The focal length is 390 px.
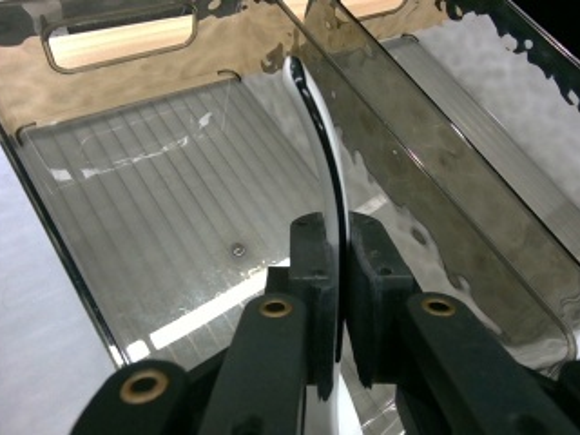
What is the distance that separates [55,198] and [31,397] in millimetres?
99

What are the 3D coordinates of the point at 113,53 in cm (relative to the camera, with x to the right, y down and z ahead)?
(-10.1, -9.4, 22.5)

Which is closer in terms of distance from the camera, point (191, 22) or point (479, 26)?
point (191, 22)

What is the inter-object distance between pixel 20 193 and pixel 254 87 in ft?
0.53

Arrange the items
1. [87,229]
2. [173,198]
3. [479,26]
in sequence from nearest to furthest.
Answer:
[87,229], [173,198], [479,26]

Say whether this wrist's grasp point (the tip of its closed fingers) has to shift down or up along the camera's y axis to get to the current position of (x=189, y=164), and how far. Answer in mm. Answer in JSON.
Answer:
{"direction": "up", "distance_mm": 40}

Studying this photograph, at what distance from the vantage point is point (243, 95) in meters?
0.28

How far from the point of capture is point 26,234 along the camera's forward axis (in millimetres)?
203

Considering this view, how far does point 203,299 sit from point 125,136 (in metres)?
0.12

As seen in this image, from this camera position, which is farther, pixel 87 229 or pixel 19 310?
pixel 87 229

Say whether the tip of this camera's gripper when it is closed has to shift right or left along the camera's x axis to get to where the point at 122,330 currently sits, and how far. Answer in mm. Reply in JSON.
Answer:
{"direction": "left", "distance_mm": 94}

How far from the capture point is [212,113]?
269 mm

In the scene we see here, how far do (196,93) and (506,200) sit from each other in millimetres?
207

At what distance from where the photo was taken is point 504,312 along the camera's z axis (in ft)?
0.59

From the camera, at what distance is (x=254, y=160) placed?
0.843 ft

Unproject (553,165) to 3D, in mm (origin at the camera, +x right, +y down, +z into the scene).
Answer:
(216, -42, 313)

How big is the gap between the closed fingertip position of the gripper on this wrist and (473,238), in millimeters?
96

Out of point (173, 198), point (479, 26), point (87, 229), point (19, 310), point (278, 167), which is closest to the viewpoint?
point (19, 310)

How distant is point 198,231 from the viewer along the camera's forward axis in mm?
225

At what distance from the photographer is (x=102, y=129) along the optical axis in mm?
243

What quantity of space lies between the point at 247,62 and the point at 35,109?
0.13 m

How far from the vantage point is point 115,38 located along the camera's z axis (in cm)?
22.0

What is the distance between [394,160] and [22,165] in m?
0.16

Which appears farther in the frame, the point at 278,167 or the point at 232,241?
the point at 278,167

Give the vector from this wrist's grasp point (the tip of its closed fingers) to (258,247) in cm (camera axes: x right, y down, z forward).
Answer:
(-3.2, 1.1, 11.6)

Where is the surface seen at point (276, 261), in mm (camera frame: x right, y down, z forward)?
(-8, 25, 225)

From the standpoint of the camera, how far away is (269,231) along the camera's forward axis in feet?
0.77
